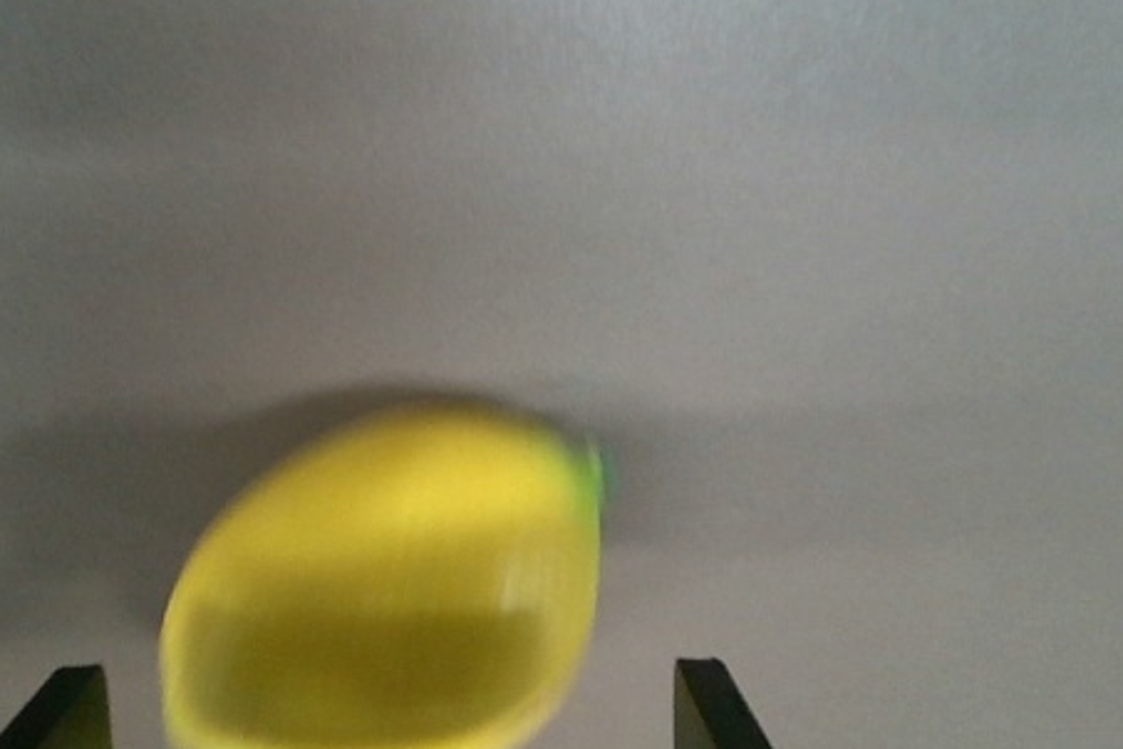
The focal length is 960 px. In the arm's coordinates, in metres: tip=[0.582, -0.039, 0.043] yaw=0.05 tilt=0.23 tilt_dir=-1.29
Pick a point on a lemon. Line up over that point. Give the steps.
Lemon: pixel (383, 646)
Spot straight below the gripper: (394, 641)
Offset right in the picture ≈ -0.002 m
Offset up in the picture ≈ -0.001 m
Picture right, in the arm's axes = (cos(yaw), sin(yaw)) = (cos(0.05), sin(0.05)) = (0.999, 0.050)
Picture up, in the arm's axes = (-sin(yaw), cos(yaw)) = (-0.050, 0.999)
Move = offset right × picture right + offset up × picture up = -0.002 × (0.999, 0.050) + (-0.001) × (-0.050, 0.999) = (-0.002, -0.001) m
New position = tip + move = (0.582, -0.039) + (-0.002, -0.001) = (0.580, -0.040) m
Distance to move = √((-0.002)² + (-0.001)²) = 0.002 m
Lined up before the move (within 0.02 m)? 0.002 < 0.02, so yes
